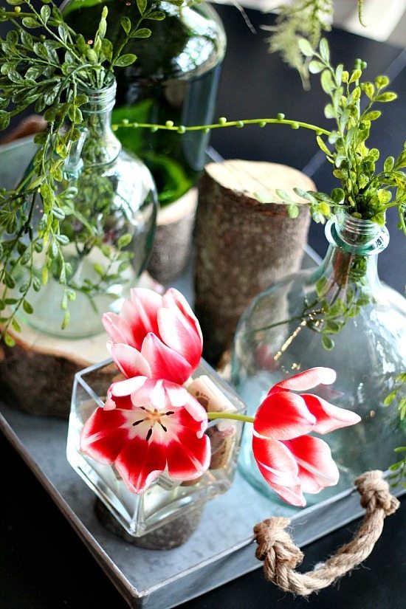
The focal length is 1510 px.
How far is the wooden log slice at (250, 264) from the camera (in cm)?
163.2
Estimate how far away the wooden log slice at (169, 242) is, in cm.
174.7
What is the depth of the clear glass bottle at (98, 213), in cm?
152.9
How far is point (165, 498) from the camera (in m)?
1.400
